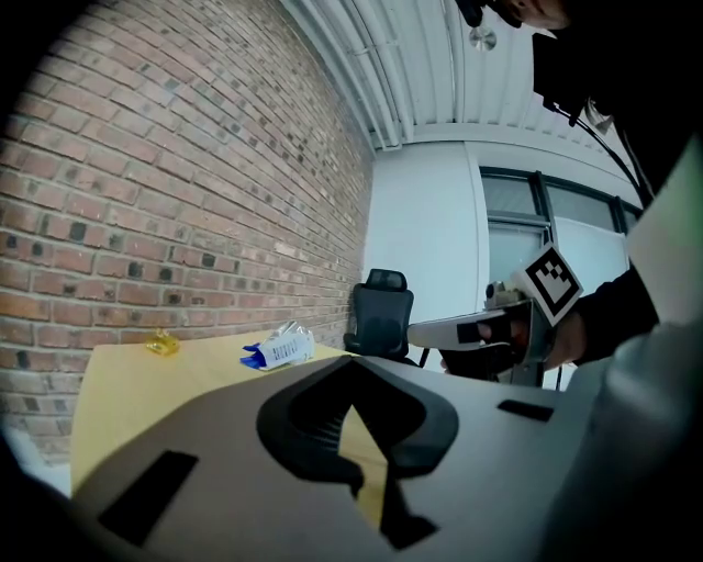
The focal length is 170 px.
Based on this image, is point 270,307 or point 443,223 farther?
point 443,223

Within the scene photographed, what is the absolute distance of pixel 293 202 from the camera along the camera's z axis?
72.2 cm

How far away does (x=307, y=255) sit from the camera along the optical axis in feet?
2.802

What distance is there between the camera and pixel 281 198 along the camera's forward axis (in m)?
0.655

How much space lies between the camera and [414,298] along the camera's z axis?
1.398 metres

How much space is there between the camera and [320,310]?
3.301 ft

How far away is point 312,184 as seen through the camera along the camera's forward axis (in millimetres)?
823

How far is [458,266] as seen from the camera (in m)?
1.276

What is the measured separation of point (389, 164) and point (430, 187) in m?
0.571

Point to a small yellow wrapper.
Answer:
(163,344)

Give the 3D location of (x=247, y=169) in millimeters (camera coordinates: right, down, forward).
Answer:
(-363, -390, 485)

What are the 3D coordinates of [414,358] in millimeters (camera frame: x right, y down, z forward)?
(582, 714, 1312)

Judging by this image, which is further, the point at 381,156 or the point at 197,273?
the point at 381,156

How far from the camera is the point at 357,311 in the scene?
1283mm

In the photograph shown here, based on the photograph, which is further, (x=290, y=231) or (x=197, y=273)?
(x=290, y=231)

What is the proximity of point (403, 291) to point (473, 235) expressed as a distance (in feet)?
2.697

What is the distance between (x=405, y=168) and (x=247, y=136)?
5.448 ft

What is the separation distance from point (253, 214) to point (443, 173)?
1794 mm
